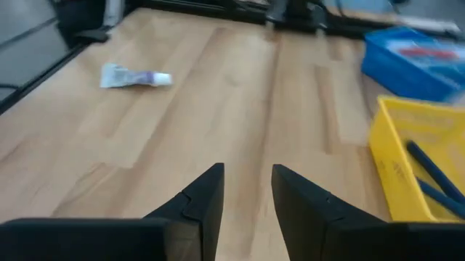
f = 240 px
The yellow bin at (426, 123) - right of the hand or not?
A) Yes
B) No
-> A)
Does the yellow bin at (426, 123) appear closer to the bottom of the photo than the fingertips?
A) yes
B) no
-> B)
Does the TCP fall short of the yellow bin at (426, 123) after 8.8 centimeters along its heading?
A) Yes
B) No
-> A)
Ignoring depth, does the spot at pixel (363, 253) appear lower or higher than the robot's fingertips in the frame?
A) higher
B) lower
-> B)
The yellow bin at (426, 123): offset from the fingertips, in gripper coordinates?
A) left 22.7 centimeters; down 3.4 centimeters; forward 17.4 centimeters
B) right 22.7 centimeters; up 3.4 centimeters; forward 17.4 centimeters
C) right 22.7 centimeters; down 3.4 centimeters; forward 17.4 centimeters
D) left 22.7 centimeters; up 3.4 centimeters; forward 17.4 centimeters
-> C)
